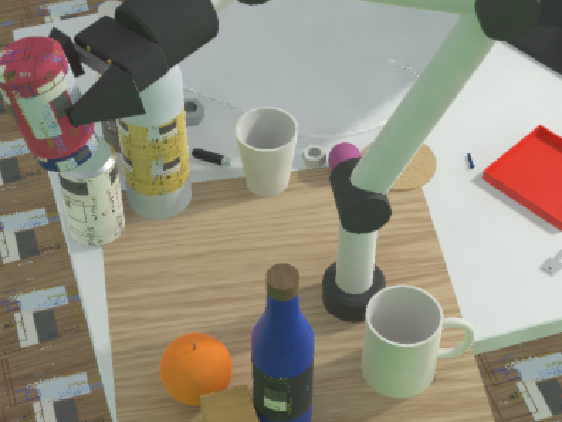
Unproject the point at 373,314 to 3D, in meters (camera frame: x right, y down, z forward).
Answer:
(0.096, 0.107, 1.296)

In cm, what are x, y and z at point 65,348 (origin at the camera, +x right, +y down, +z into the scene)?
(-39.4, 25.2, 229.0)

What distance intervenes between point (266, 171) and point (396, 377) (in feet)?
1.009

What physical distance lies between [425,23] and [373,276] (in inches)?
18.59

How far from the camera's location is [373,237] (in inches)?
50.90

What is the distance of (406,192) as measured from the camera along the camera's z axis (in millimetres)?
1495

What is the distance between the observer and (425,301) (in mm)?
1287

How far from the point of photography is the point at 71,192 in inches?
53.96

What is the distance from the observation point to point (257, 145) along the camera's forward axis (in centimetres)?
149.6

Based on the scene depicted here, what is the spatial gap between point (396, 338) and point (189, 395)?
0.786 feet

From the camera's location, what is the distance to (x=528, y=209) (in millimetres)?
1476

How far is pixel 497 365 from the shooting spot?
226.6 cm

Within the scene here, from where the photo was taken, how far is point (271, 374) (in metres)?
1.179
